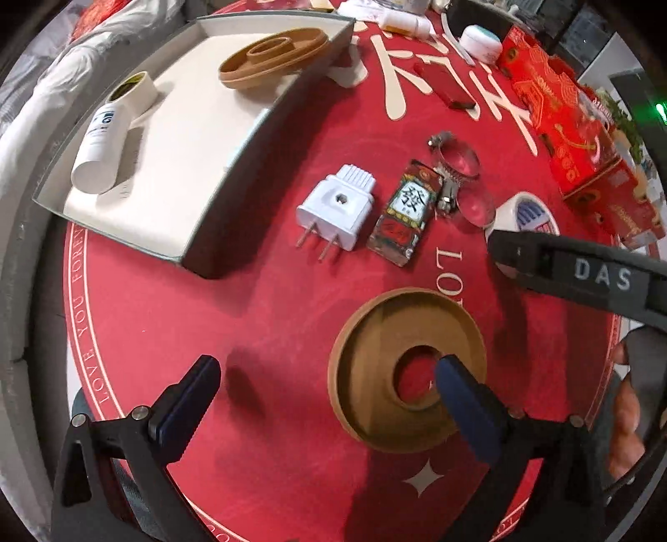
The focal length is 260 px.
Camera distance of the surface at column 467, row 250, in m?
I'd say 0.138m.
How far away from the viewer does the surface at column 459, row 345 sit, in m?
0.121m or so.
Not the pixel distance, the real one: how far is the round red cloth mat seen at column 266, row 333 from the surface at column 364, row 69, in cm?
Estimated: 23.5cm.
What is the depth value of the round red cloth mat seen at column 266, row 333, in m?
0.122m.
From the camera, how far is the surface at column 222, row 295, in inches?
Approximately 4.9in.
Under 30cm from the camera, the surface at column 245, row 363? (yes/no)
Yes
